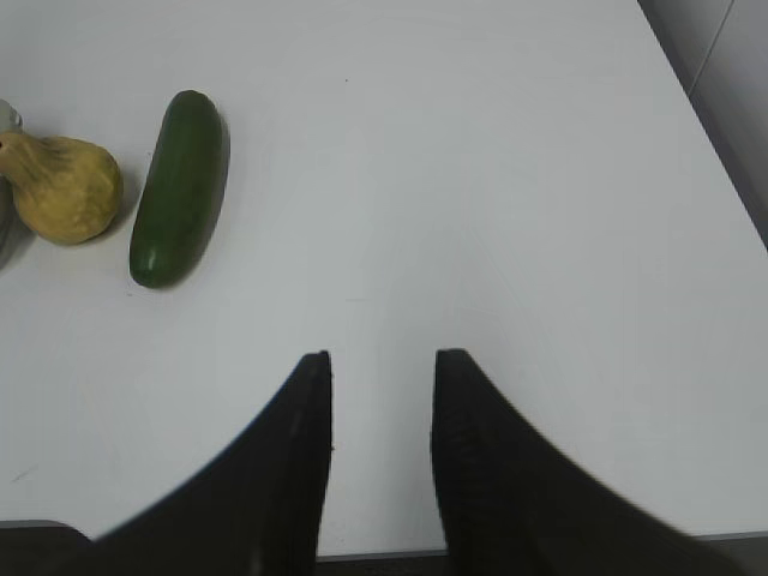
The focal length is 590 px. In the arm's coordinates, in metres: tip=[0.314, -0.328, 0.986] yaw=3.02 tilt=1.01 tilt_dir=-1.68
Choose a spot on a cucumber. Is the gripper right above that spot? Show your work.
Cucumber: at (178, 185)
Going straight down, the gripper lands at: (383, 551)
Error right in the image ≈ -0.137 m
Error up in the image ≈ 0.228 m
Image right, in the arm's axes = (cos(yaw), sin(yaw)) = (cos(3.02), sin(3.02)) = (-0.993, 0.121)
Image up, in the arm's axes = (-sin(yaw), cos(yaw)) = (-0.121, -0.993)
Move = error right × image right + error up × image up = -0.137 × (-0.993, 0.121) + 0.228 × (-0.121, -0.993) = (0.108, -0.243) m
Target = tip + move = (0.314, -0.328) + (0.108, -0.243) = (0.422, -0.571) m
Distance to move = √(0.108² + (-0.243)²) = 0.266 m
Lined up (within 0.02 m)? 0.266 ≥ 0.02, so no
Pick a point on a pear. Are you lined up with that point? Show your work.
Pear: at (66, 185)
Going straight down, the gripper lands at: (383, 551)
Error right in the image ≈ -0.203 m
Error up in the image ≈ 0.216 m
Image right, in the arm's axes = (cos(yaw), sin(yaw)) = (cos(3.02), sin(3.02)) = (-0.993, 0.121)
Image up, in the arm's axes = (-sin(yaw), cos(yaw)) = (-0.121, -0.993)
Move = error right × image right + error up × image up = -0.203 × (-0.993, 0.121) + 0.216 × (-0.121, -0.993) = (0.175, -0.239) m
Target = tip + move = (0.314, -0.328) + (0.175, -0.239) = (0.489, -0.567) m
Distance to move = √(0.175² + (-0.239)²) = 0.296 m
Lined up (within 0.02 m)? 0.296 ≥ 0.02, so no
